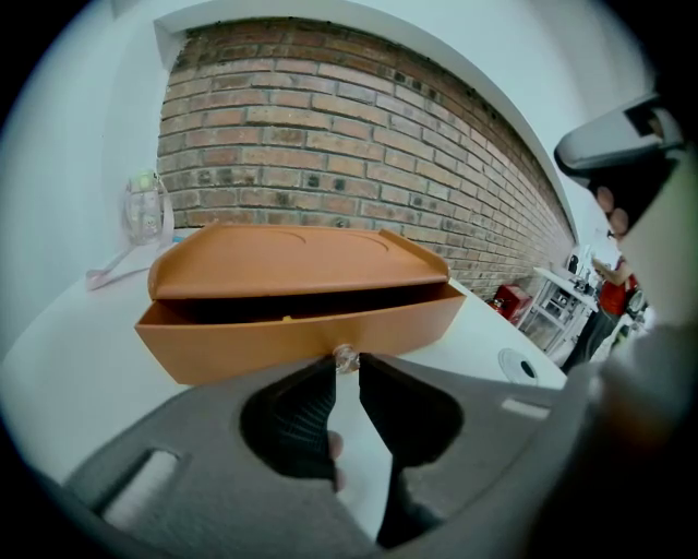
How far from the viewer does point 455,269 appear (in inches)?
29.91

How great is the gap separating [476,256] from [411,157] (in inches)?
25.20

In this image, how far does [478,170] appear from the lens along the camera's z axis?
53.5cm

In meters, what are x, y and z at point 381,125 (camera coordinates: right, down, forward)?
(0.101, -0.461, 0.393)

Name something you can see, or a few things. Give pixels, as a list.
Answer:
- small clear knob (346, 356)

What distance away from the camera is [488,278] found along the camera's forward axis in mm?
904

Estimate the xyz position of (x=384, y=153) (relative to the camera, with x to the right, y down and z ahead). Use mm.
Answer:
(114, -384, 439)

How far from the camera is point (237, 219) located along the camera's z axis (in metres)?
0.42

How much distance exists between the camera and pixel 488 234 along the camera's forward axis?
71.8cm

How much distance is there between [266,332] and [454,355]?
0.18 meters

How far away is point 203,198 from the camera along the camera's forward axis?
362mm

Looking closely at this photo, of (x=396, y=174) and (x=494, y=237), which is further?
(x=494, y=237)

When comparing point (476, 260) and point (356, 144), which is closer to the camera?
point (356, 144)

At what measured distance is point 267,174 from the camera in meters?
0.39

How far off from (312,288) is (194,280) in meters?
0.08

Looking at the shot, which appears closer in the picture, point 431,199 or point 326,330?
point 326,330

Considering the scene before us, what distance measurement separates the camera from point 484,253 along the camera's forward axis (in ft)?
2.56

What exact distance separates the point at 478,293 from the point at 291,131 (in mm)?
1294
